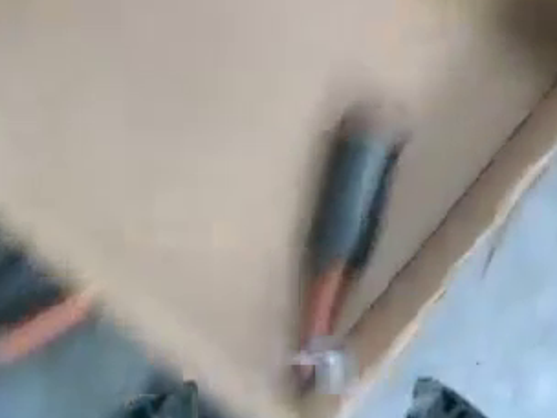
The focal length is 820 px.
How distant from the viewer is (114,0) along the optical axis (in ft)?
0.76

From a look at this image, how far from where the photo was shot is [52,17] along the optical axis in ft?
0.75

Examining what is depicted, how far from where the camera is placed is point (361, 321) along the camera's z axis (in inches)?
8.40

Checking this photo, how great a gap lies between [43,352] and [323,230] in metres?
0.08

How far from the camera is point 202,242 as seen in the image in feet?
0.72

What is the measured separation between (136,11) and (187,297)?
3.17 inches

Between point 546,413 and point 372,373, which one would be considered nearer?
point 372,373

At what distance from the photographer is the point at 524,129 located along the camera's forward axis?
219mm

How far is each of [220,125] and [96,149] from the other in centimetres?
3.4

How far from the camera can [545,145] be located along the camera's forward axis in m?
0.18

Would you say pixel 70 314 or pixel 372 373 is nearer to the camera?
pixel 372 373

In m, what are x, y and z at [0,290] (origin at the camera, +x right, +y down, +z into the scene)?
(-0.073, 0.022, 0.216)

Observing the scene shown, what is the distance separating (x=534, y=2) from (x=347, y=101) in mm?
62

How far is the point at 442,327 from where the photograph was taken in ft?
0.73

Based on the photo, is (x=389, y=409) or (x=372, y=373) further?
(x=389, y=409)

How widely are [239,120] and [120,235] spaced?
4.5 centimetres

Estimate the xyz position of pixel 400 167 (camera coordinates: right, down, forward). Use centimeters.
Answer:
(3.3, -1.1, 22.7)

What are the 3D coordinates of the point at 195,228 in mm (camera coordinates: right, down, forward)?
(-22, 5, 221)

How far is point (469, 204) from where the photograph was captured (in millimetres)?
207

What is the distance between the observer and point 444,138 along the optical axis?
230mm

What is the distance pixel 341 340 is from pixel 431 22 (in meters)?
0.09
